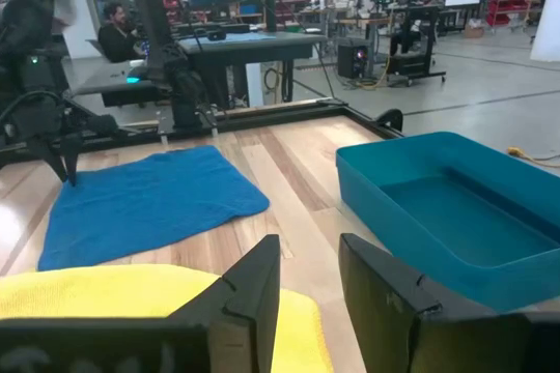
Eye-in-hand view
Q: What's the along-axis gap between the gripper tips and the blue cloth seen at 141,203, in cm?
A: around 35.3 centimeters
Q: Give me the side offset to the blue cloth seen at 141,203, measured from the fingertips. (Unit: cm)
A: left 20.7 centimeters
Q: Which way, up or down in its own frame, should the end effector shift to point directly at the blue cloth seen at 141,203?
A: down
